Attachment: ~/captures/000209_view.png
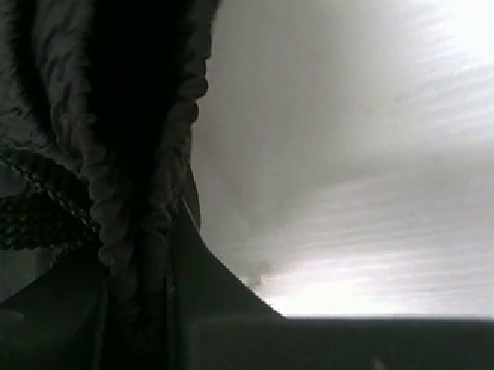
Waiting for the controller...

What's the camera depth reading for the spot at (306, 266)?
10.1 inches
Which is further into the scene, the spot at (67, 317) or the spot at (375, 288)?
The spot at (375, 288)
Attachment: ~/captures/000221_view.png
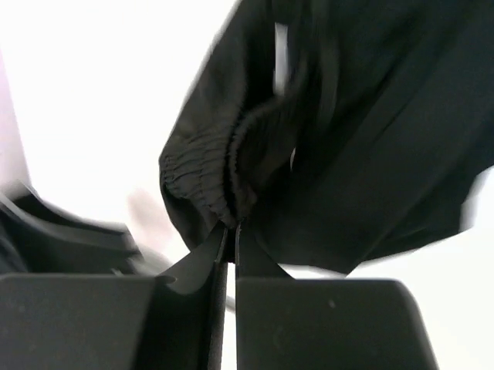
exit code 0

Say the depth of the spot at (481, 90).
7.7 inches
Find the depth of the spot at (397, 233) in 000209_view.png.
9.3 inches
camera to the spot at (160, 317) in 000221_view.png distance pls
1.5 inches
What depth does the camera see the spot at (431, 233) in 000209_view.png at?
9.2 inches
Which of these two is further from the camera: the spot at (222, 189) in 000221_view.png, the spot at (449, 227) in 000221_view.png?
The spot at (449, 227) in 000221_view.png
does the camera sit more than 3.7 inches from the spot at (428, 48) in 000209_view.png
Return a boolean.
True
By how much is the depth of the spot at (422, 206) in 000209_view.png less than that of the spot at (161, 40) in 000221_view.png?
4.0 inches
